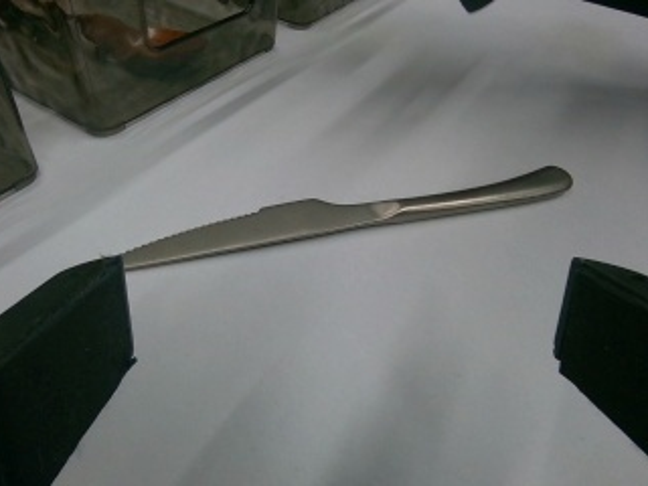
- Please report the distance between the lens and the knife at <351, 217>.
- around 19.2 cm
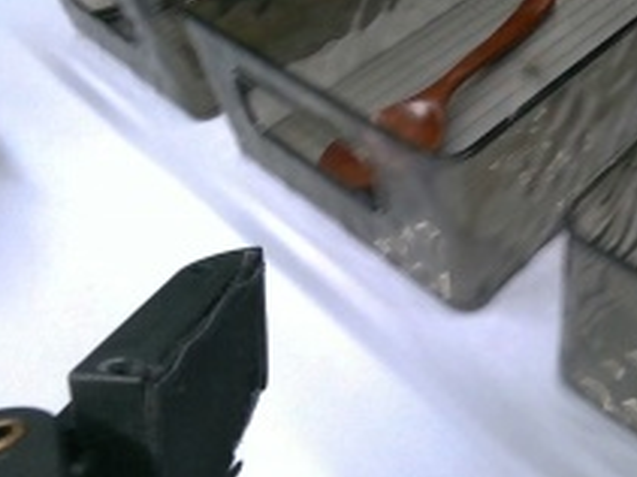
- Please report the distance between the lens and the red-brown spoon at <418, 122>.
- around 28.1 cm
